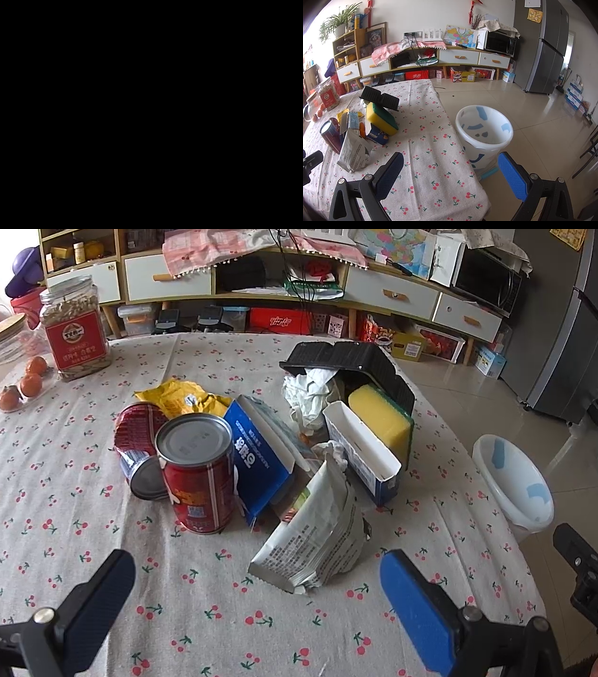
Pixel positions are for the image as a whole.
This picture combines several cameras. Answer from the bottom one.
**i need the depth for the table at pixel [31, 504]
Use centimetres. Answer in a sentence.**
Relative to the camera, the table at pixel [31, 504] sits at a depth of 23.0cm.

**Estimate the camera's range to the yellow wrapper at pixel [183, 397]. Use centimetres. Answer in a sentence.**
Measured from the camera, the yellow wrapper at pixel [183, 397] is 32.5cm away.

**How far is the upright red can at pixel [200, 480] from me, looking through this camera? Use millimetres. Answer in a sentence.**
The z-distance from the camera to the upright red can at pixel [200, 480] is 182mm.

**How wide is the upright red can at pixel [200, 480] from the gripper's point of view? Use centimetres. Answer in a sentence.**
A grasp on the upright red can at pixel [200, 480] requires a jaw opening of about 4.7cm.

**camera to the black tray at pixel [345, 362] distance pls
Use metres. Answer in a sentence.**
In camera coordinates, the black tray at pixel [345, 362] has a depth of 0.222m.

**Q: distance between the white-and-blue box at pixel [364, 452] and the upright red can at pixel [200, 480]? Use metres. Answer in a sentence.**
The segment joining the white-and-blue box at pixel [364, 452] and the upright red can at pixel [200, 480] has a length of 0.136m.

